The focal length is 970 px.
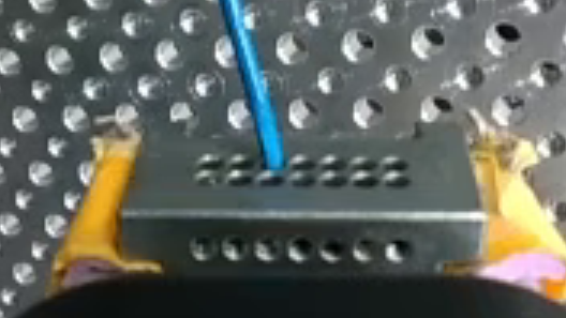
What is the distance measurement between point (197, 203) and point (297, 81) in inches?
6.57

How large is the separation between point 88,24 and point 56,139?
0.044 m

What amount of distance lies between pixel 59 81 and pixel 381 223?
0.716ft

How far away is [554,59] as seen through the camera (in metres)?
0.245

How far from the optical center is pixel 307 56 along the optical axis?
27.1 centimetres

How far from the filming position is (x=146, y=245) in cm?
11.2

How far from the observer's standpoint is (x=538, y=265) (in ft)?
0.361

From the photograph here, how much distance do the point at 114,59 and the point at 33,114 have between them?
0.041 metres

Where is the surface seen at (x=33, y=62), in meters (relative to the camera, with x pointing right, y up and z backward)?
(-0.079, 0.031, -0.309)

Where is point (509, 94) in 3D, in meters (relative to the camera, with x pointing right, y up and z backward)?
(0.060, 0.017, -0.254)

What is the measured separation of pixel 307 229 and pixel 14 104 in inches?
9.07

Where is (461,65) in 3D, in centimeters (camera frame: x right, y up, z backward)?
(4.7, 2.5, -25.5)

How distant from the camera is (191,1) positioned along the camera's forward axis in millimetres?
278

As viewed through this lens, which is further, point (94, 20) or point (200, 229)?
point (94, 20)

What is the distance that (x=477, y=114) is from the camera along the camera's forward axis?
0.259 meters

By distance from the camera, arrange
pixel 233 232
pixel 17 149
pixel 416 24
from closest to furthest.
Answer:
1. pixel 233 232
2. pixel 416 24
3. pixel 17 149

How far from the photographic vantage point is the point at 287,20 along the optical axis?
10.56 inches

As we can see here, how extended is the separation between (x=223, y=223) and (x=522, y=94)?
0.161 meters

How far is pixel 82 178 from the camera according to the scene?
32.2 cm

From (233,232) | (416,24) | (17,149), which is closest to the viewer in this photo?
(233,232)

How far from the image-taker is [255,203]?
110mm
